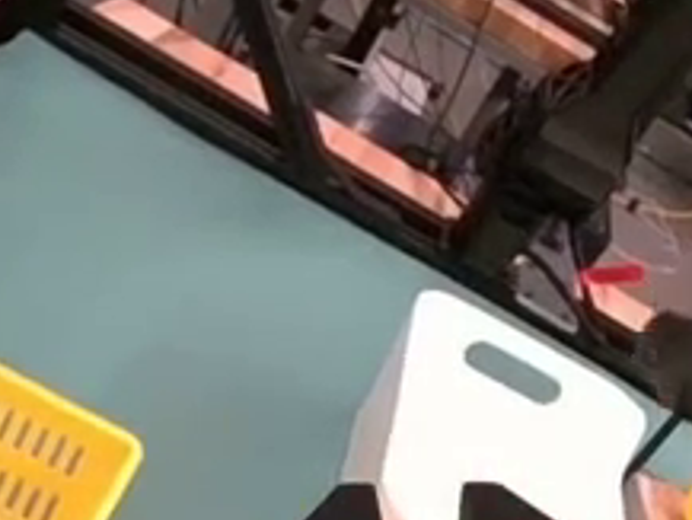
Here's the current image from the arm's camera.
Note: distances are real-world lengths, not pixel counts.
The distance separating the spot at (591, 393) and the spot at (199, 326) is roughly 21.0 centimetres.
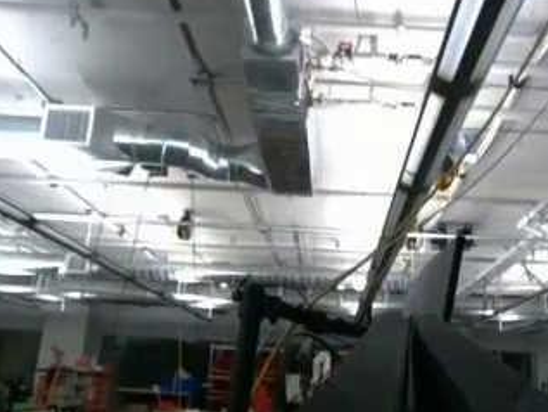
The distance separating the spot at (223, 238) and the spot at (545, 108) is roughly 307.2 centimetres.
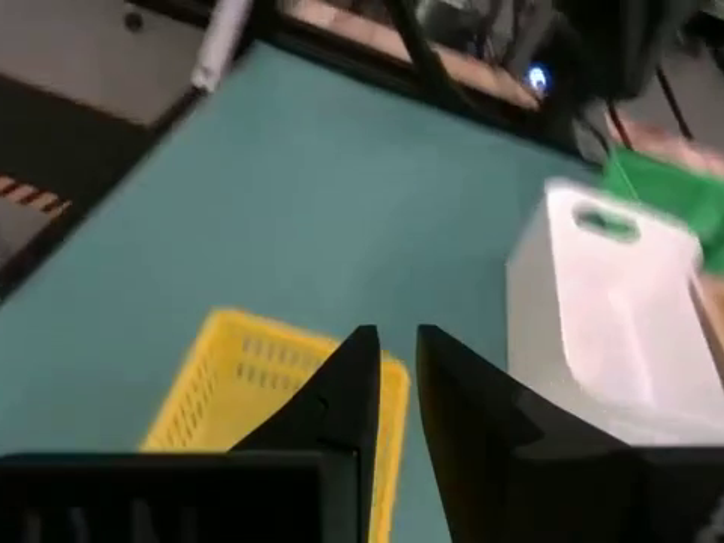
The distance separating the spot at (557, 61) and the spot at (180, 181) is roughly 41.1 centimetres.
